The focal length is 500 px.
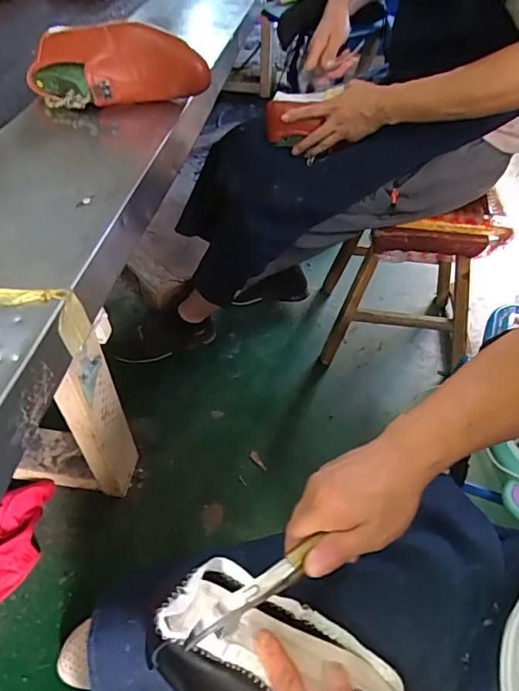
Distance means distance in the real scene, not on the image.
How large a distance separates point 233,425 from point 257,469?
12.5cm

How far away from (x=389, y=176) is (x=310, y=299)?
0.571 m

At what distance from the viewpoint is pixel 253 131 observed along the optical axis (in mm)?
965

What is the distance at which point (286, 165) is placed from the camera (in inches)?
38.16

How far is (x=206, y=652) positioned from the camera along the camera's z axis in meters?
0.365

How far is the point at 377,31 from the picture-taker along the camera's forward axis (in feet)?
4.107

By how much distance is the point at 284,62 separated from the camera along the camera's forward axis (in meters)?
2.347

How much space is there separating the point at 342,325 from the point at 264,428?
1.018ft

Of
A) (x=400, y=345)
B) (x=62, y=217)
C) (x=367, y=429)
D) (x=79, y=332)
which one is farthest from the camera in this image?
(x=400, y=345)

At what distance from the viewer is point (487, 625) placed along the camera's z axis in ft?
1.207

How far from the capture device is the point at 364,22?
3.771 ft

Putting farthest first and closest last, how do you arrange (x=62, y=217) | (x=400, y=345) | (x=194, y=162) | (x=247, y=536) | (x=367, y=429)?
(x=194, y=162), (x=400, y=345), (x=367, y=429), (x=247, y=536), (x=62, y=217)

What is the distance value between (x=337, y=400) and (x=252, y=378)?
0.222 meters

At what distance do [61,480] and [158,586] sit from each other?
0.282 meters

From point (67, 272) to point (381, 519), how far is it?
0.368 metres

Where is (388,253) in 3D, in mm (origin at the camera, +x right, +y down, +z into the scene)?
(261, -187, 1009)

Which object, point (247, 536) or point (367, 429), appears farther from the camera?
point (367, 429)

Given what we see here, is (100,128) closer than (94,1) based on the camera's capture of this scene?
Yes

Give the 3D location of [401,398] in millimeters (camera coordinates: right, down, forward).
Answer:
(353, 131, 1232)

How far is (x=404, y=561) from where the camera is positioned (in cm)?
43.9

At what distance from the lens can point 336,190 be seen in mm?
903

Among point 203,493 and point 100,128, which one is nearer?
point 100,128

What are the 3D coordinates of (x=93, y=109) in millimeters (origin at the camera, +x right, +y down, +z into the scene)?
(-237, -336, 707)
